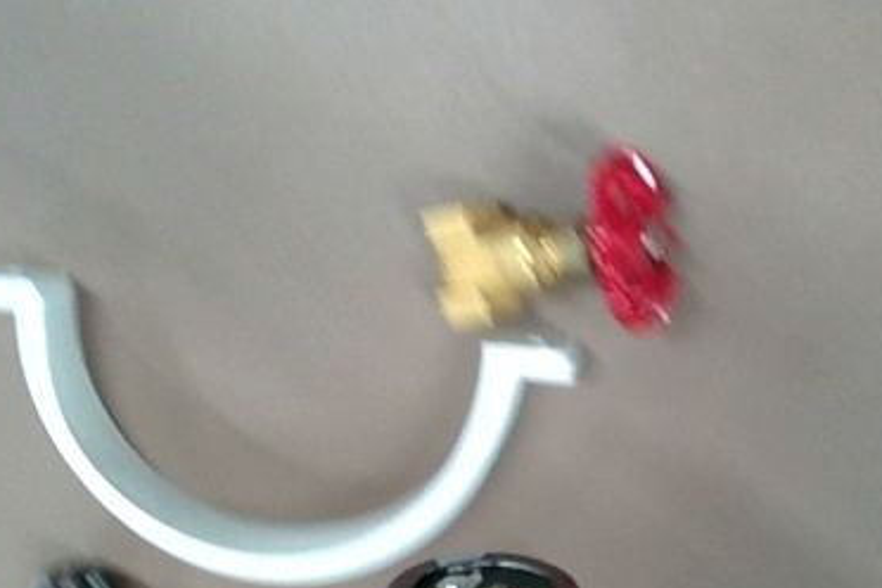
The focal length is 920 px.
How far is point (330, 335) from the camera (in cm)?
31.0
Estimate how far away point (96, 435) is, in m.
0.315
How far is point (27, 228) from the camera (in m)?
0.310
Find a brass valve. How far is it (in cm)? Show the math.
Position in the image: (503, 257)
Endpoints: (498, 204), (520, 310)
Span in the image = √((520 − 498)² + (310 − 204)²) = 108 px
Actual span ≈ 3.3 cm
Distance from the camera = focal length × actual span / span in the image = 920 × 3.3 / 108 = 28.1 cm
